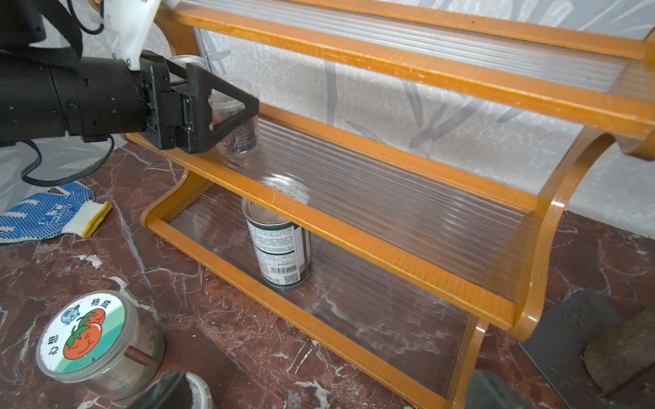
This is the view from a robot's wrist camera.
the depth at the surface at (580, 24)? 39.7 cm.
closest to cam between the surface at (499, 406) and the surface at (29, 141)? The surface at (499, 406).
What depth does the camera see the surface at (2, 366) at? 34.9 cm.
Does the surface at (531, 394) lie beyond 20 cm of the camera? Yes.
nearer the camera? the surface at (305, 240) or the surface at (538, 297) The surface at (538, 297).
